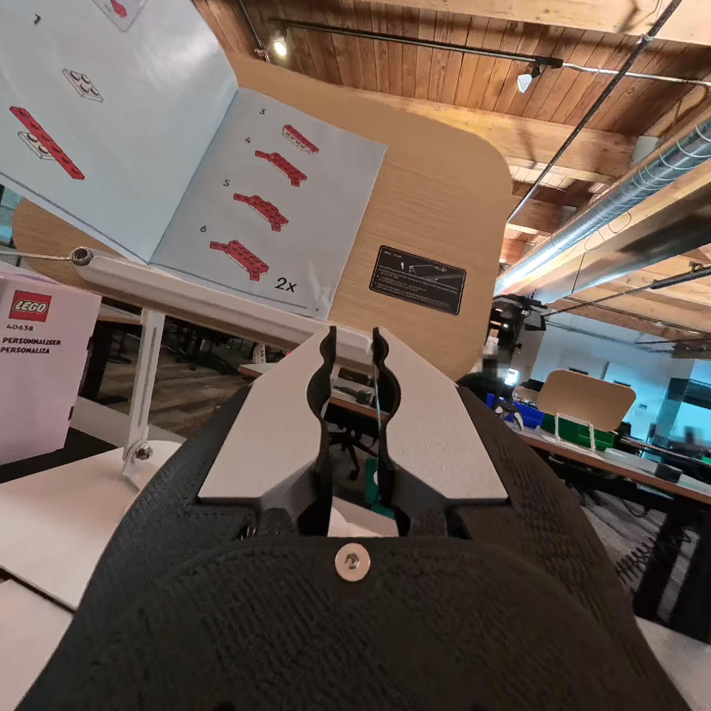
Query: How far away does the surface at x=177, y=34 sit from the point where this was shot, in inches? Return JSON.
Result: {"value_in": 7.6}
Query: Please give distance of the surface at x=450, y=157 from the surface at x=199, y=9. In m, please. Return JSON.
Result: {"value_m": 4.157}
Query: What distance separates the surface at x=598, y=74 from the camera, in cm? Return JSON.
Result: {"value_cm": 226.8}
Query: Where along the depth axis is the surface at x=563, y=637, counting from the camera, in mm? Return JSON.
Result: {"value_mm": 42}
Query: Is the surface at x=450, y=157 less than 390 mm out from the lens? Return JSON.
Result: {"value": true}
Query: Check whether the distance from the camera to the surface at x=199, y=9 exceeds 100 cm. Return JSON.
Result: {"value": true}
